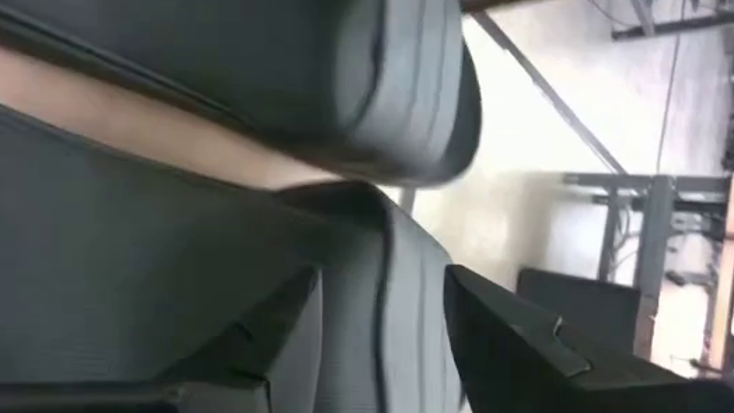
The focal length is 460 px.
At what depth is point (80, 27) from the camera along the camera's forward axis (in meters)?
0.106

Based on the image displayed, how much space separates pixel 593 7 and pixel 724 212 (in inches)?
56.32

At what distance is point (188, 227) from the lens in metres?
0.131

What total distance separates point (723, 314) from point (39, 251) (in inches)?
106.06

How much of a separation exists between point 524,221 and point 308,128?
2431 mm

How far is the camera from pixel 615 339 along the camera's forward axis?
206.1 centimetres

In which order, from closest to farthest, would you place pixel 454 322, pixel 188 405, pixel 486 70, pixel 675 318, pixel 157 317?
pixel 188 405, pixel 454 322, pixel 157 317, pixel 486 70, pixel 675 318

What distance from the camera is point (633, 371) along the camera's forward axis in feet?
0.202

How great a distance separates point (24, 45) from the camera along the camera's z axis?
10.6 cm

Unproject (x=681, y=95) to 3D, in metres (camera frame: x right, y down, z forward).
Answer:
(2.962, -1.044, 4.370)

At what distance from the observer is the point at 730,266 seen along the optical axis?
7.037ft

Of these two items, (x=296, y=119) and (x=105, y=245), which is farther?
(x=296, y=119)

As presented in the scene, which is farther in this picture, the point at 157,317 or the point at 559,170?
the point at 559,170

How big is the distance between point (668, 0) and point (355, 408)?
384.7 cm

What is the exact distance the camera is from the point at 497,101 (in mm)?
2133

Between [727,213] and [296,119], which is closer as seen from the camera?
[296,119]

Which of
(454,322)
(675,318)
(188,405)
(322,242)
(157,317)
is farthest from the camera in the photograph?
(675,318)

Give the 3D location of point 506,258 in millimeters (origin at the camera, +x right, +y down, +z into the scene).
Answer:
(696, 259, 2317)

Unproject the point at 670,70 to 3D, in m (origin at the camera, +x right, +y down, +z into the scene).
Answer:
(2.770, -1.242, 4.232)

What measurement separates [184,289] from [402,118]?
0.286 feet

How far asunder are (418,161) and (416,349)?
0.071 meters

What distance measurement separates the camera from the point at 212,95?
5.30 inches

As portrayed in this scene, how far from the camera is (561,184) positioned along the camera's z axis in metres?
2.728
